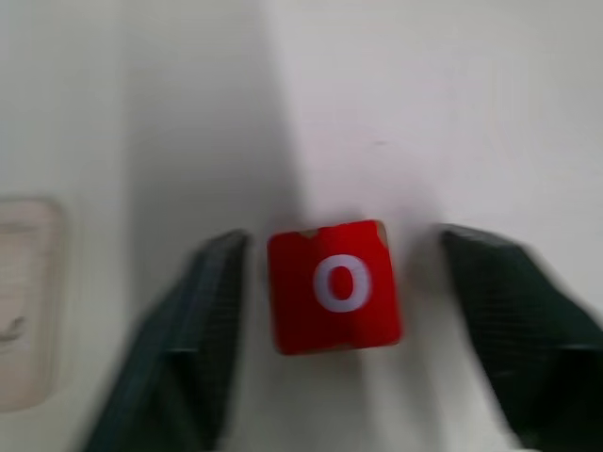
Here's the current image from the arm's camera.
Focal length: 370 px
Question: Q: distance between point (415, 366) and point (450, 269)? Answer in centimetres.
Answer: 2.7 centimetres

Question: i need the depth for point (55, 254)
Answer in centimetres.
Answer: 10.9 centimetres

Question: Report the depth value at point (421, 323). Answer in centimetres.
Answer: 9.9 centimetres

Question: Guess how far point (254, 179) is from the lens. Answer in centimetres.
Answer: 11.5 centimetres

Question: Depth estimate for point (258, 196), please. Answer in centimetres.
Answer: 11.3 centimetres

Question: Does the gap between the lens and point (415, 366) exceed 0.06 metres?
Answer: yep

